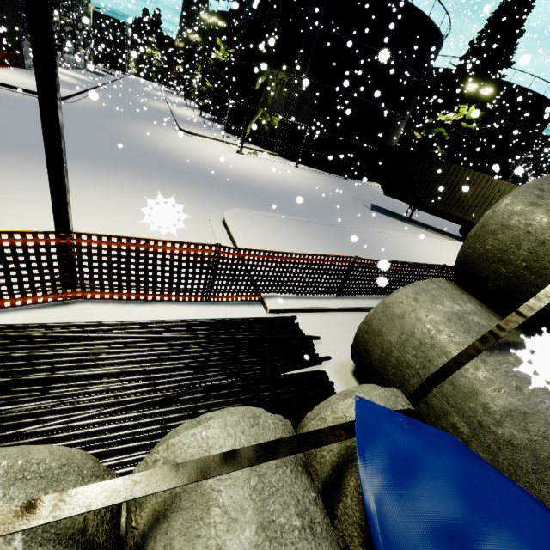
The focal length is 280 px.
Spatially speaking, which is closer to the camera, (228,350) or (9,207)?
(228,350)

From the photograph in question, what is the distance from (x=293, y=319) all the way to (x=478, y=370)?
3017mm

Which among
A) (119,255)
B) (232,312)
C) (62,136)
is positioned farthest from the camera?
(232,312)

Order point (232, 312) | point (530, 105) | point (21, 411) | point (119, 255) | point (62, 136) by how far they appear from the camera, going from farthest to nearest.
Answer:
point (530, 105), point (232, 312), point (119, 255), point (62, 136), point (21, 411)

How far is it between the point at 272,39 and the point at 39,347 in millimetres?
5816

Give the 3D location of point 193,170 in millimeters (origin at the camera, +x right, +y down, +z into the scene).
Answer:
(-3883, -4992, 13148)

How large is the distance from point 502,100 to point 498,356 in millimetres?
38066

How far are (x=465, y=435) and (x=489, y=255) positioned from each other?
2.23 metres

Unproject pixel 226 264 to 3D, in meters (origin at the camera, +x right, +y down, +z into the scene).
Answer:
(-0.85, -0.19, 4.81)

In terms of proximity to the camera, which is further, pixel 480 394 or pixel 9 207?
pixel 9 207

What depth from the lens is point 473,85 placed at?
23656mm

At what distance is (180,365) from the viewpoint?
368 cm

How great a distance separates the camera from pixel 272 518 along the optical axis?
1219mm

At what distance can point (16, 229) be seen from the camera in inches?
217

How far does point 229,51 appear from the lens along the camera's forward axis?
109 feet

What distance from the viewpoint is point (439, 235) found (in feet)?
54.1

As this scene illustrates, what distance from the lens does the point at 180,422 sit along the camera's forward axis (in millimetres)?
3062

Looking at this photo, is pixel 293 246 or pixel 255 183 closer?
pixel 293 246

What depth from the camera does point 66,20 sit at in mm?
37750

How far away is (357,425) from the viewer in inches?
67.1

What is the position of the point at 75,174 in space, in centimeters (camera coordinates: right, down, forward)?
(-639, -323, 880)

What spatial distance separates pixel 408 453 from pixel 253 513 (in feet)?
2.94

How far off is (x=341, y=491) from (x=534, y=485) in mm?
2009
